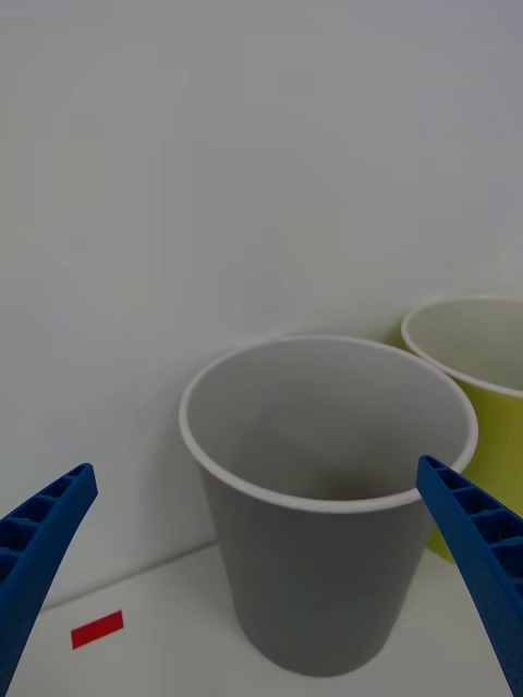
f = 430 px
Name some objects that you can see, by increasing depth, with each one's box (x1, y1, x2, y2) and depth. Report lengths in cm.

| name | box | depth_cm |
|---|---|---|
| red tape strip | [71, 610, 124, 650] | 39.5 |
| gray paper cup | [180, 337, 477, 676] | 45.0 |
| yellow-green paper cup | [401, 297, 523, 516] | 49.2 |

